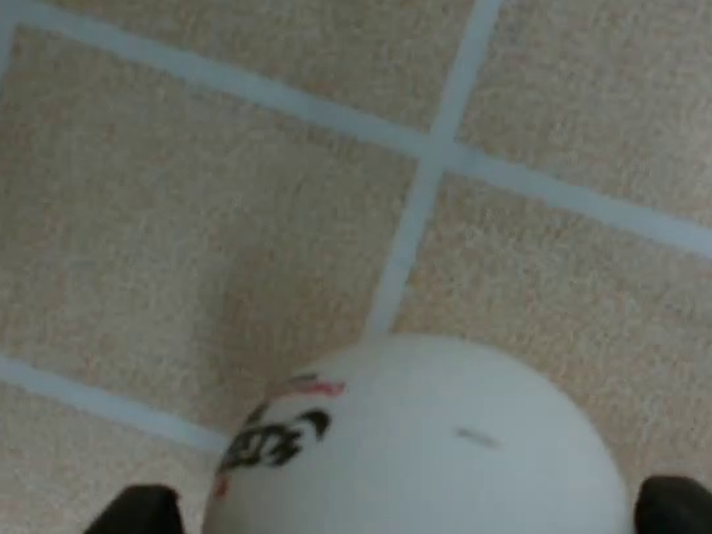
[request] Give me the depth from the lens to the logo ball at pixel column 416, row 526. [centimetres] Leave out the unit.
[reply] 9.3
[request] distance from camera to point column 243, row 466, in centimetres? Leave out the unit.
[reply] 10.2
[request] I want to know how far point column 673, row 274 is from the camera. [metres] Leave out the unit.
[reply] 0.122
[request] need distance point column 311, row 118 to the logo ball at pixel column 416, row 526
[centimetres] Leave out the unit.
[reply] 4.8
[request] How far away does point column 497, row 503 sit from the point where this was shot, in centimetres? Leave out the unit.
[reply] 9.5
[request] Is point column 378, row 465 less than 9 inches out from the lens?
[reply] Yep.
